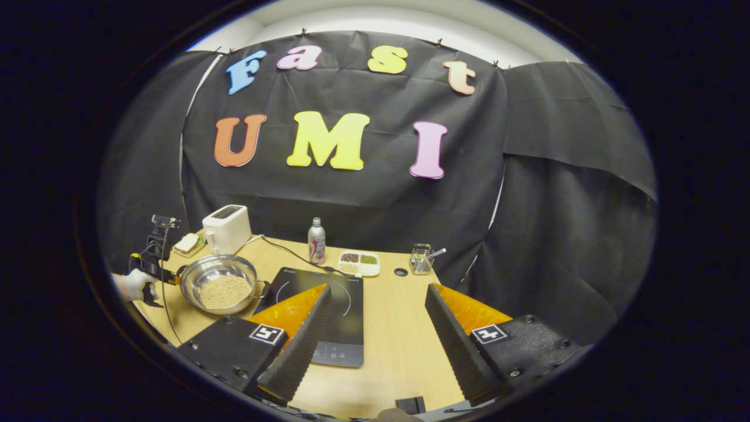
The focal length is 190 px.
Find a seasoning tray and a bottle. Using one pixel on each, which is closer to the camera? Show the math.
Seasoning tray: pixel (358, 263), depth ~ 70.1 cm
Bottle: pixel (316, 241), depth ~ 63.6 cm
Depths: 63.6 < 70.1
Answer: bottle
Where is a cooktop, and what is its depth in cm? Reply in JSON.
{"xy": [347, 288], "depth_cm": 51.2}
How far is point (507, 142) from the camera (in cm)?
74.8
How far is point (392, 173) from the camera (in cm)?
83.2
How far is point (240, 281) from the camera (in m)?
0.44
